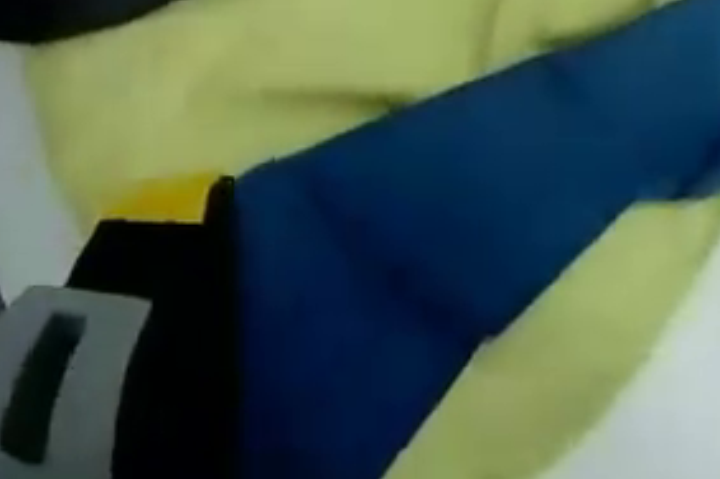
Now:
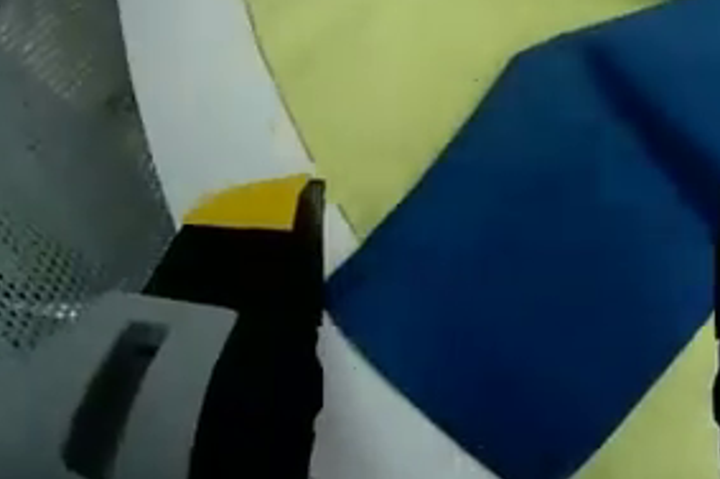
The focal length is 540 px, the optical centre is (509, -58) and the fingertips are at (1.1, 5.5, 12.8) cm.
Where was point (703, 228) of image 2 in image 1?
[420, 336]
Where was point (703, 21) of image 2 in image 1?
[411, 137]
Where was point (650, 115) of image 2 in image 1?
[359, 237]
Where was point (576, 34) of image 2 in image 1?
[287, 162]
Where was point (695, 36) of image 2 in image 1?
[402, 153]
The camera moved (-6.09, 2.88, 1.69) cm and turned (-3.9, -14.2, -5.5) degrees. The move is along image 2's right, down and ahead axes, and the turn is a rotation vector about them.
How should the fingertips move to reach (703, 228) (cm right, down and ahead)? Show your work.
In image 1: (420, 336)
Lens distortion: too large to triangulate
Estimated depth ≈ 13.9 cm
Right of the camera ≈ 5.8 cm
Down from the camera ≈ 8.6 cm
From the fingertips = (right, down, depth) - fingertips = (5.8, 8.6, 13.9) - (1.1, 5.5, 12.8) = (4.7, 3.1, 1.1) cm
Would the fingertips close on that exact spot? no
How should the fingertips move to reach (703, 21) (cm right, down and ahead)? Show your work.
In image 1: (411, 137)
Lens distortion: too large to triangulate
Estimated depth ≈ 16.8 cm
Right of the camera ≈ 6.4 cm
Down from the camera ≈ 2.6 cm
From the fingertips = (right, down, depth) - fingertips = (6.4, 2.6, 16.8) - (1.1, 5.5, 12.8) = (5.3, -2.9, 4.0) cm
Would the fingertips close on that exact spot? no
